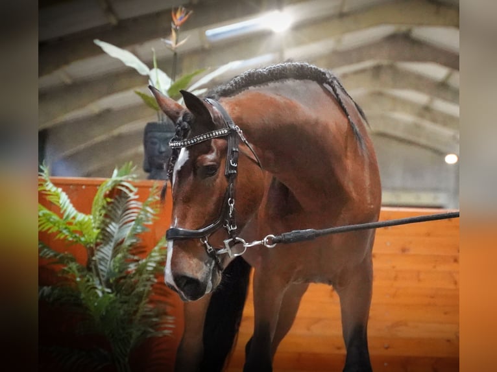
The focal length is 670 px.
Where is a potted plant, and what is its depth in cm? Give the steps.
Location: (167, 88)
Edge pixels: (155, 177), (173, 9)
Apparent span = √((173 − 155)² + (177 − 9)²) = 169 px
Physical span ≈ 83.4 cm
Distance = focal length × physical span / apparent span = 670 × 83.4 / 169 = 330.6 cm
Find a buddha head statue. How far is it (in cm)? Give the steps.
Location: (157, 148)
Edge pixels: (154, 179), (165, 117)
Apparent span = √((165 − 154)² + (179 − 117)²) = 63 px
Physical span ≈ 30.8 cm
Distance = focal length × physical span / apparent span = 670 × 30.8 / 63 = 327.6 cm
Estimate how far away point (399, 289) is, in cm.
324.3
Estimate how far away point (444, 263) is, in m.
3.219
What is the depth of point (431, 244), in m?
3.224
